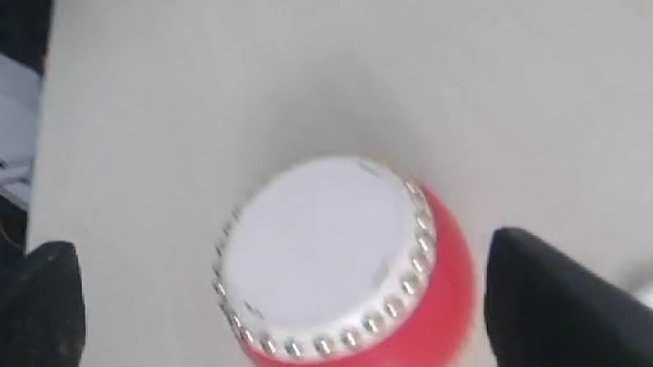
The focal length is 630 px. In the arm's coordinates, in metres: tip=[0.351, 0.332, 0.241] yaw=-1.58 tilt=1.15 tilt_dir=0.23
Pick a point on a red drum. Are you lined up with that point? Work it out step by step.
Red drum: pixel (334, 271)
Going straight down, the gripper lands: below the picture
Offset right in the picture ≈ -0.052 m
Offset up in the picture ≈ 0.090 m
Picture right, in the arm's axes = (cos(yaw), sin(yaw)) = (cos(-1.58), sin(-1.58)) = (-0.009, -1.000)
Picture up, in the arm's axes = (-sin(yaw), cos(yaw)) = (1.000, -0.009)
Move = offset right × picture right + offset up × picture up = -0.052 × (-0.009, -1.000) + 0.090 × (1.000, -0.009) = (0.090, 0.051) m
Target = tip + move = (0.351, 0.332) + (0.090, 0.051) = (0.441, 0.383) m
Length of the move = √(0.090² + 0.051²) = 0.103 m
Lined up (within 0.02 m)? 0.103 ≥ 0.02, so no
